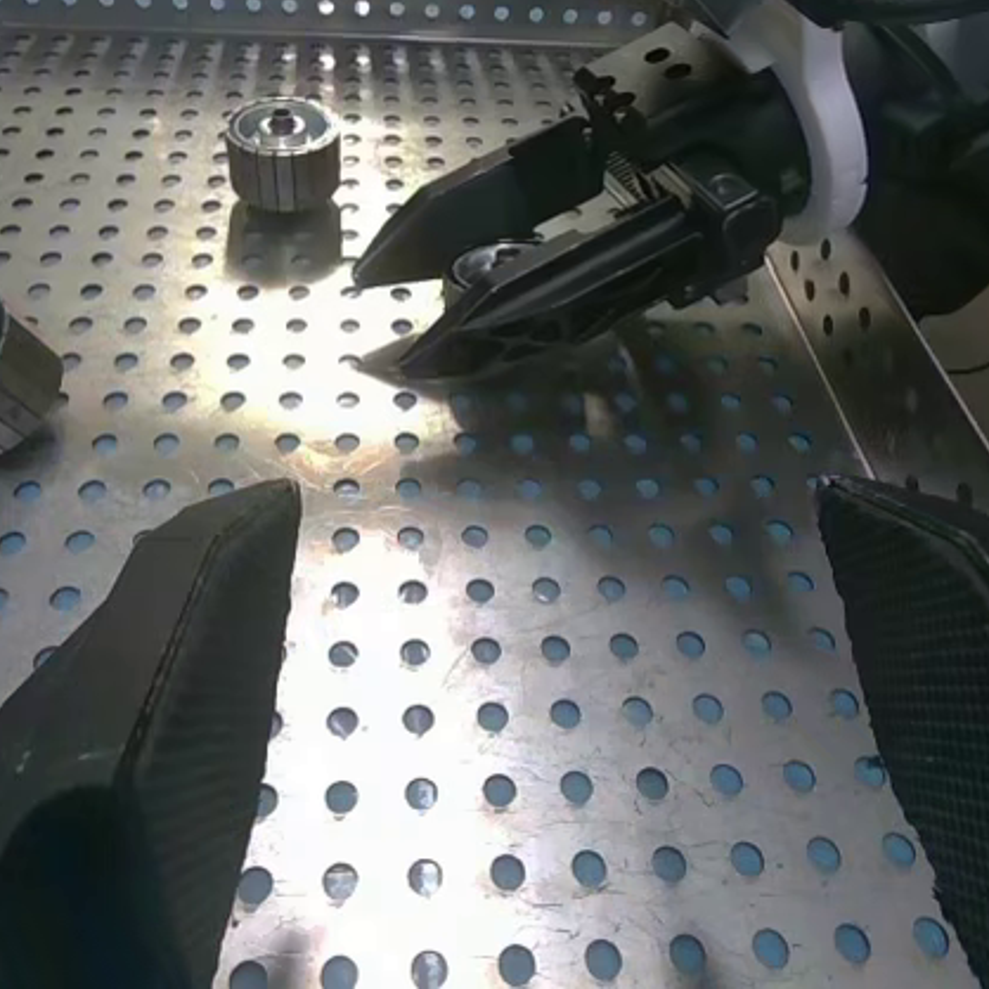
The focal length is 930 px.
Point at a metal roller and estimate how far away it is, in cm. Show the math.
Location: (280, 138)
Edge pixels: (282, 98), (282, 211)
Span in pixels = 211 − 98 = 113 px
True span ≈ 3.6 cm
Distance = focal length × true span / span in pixels = 930 × 3.6 / 113 = 29.6 cm
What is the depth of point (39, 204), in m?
0.298
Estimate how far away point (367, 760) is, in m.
0.180
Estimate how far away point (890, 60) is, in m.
0.215
